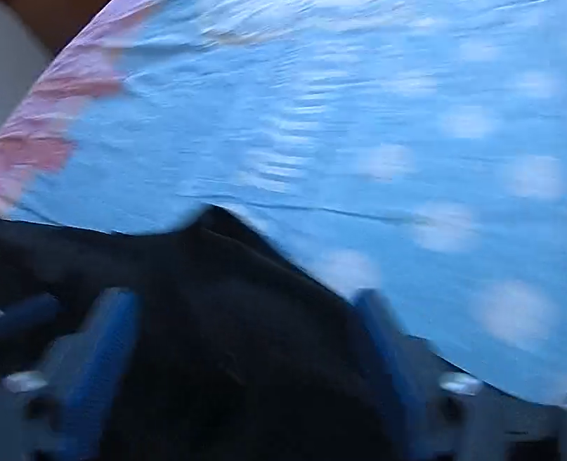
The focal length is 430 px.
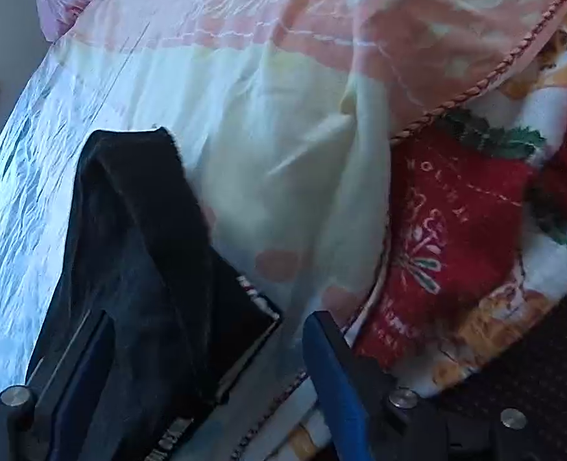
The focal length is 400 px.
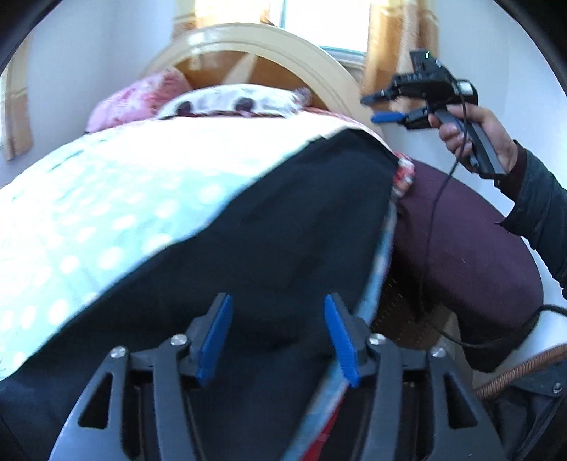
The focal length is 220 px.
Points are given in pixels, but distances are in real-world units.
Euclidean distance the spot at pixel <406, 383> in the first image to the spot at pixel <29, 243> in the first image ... 353 mm
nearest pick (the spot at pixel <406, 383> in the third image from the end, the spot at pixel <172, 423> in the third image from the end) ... The spot at pixel <406, 383> in the third image from the end
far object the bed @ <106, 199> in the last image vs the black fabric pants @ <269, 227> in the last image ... The bed
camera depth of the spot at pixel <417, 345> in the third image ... 446 mm
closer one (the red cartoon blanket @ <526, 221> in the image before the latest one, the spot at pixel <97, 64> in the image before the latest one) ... The red cartoon blanket @ <526, 221> in the image before the latest one
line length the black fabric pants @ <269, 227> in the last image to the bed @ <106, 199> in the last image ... 277 mm
